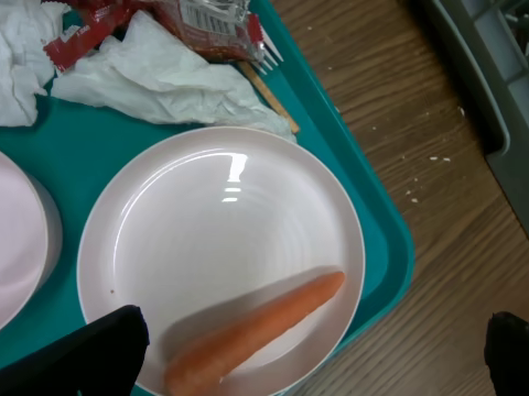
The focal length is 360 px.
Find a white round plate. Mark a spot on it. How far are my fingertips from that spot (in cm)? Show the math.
Where the fingertips would meet: at (313, 325), depth ~ 9.5 cm
White round plate: at (217, 220), depth ~ 25.6 cm
Ahead = object depth - fingertip depth = 25.6 - 9.5 = 16.1 cm
Right of the fingertips ~ -7.0 cm
Down from the fingertips ~ -1.8 cm
Distance = sqrt(ahead**2 + right**2 + down**2) = sqrt(16.1**2 + (-7.0)**2 + (-1.8)**2) = 17.6 cm
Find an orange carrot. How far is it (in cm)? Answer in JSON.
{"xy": [257, 329], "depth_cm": 24.0}
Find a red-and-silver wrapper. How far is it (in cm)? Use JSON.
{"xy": [202, 17], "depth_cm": 20.2}
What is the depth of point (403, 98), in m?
0.302
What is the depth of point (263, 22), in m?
0.263
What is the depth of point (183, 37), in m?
0.227
